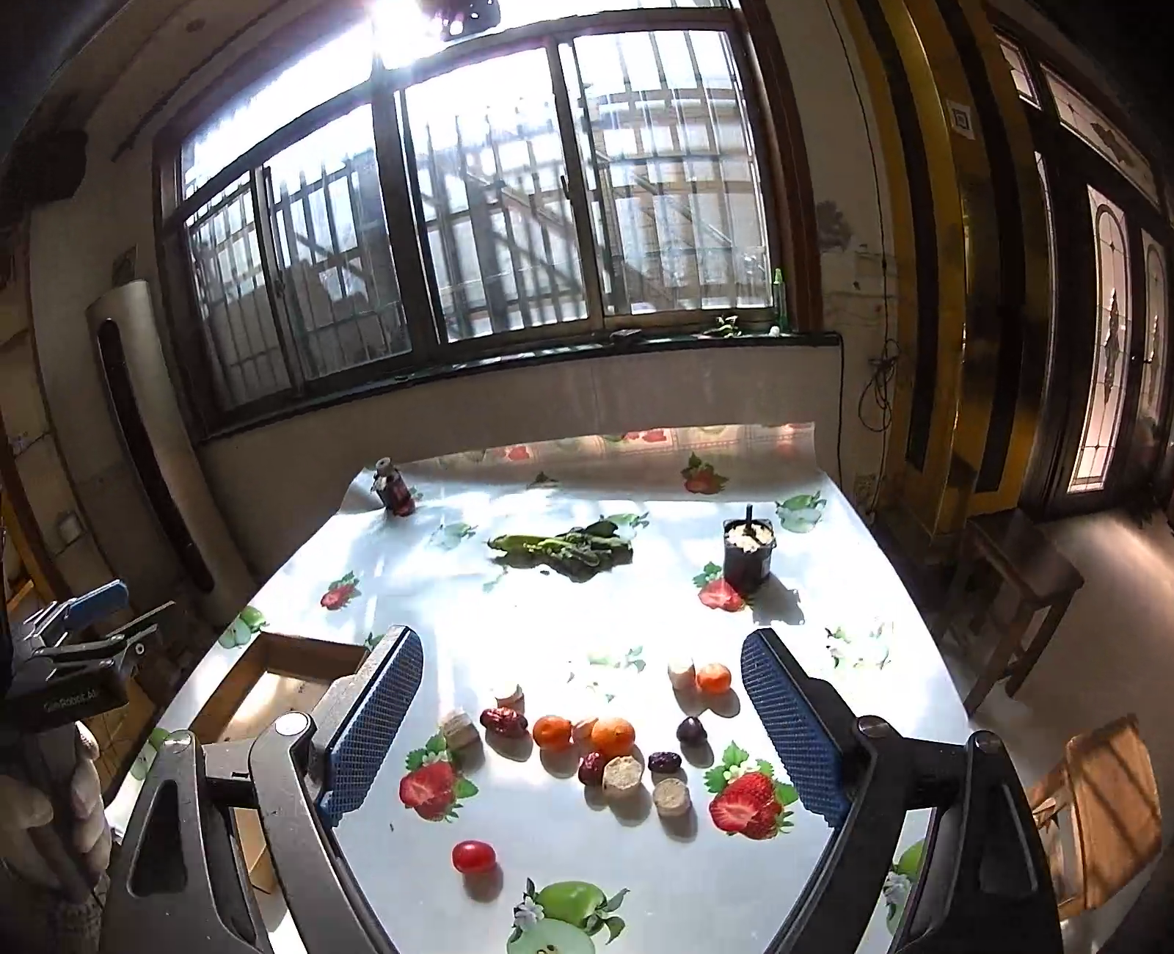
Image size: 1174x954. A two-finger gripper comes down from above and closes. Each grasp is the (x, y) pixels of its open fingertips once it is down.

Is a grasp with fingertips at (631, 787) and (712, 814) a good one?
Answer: No

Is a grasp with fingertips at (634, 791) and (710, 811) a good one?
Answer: No

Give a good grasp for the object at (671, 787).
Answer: [[654, 785], [691, 815]]

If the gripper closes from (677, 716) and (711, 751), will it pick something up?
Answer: Yes

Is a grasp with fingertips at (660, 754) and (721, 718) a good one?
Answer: No

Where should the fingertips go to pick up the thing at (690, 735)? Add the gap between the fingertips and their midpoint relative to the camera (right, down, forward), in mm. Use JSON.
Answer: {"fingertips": [[664, 735], [719, 736]], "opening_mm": 47, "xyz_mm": [95, 195, 339]}

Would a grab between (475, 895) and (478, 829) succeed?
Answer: Yes

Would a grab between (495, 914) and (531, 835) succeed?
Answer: No

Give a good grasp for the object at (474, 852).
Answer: [[475, 836], [481, 886]]

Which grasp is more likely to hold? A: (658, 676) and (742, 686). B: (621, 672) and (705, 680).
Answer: A

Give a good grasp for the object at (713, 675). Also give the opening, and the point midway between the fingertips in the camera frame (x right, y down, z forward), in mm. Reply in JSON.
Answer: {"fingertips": [[666, 704], [729, 660]], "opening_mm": 78, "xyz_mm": [110, 163, 385]}

